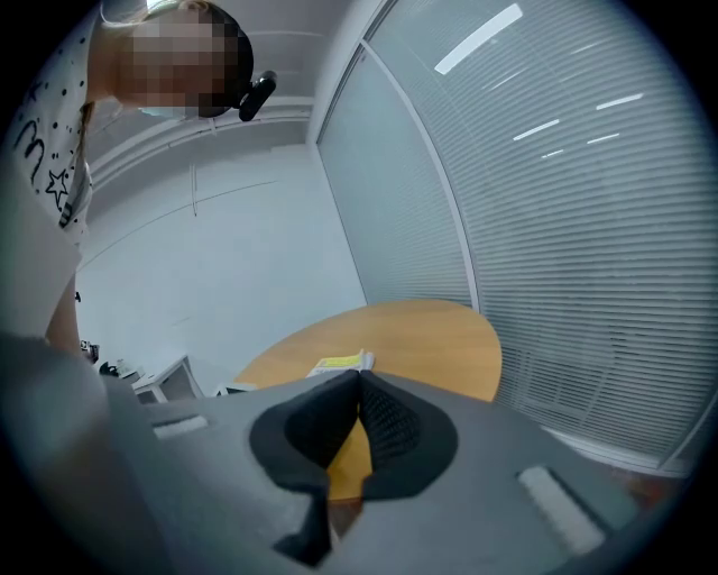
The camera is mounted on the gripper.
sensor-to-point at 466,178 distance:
21.1 inches
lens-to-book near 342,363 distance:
19.1 inches
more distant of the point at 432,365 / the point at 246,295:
the point at 246,295
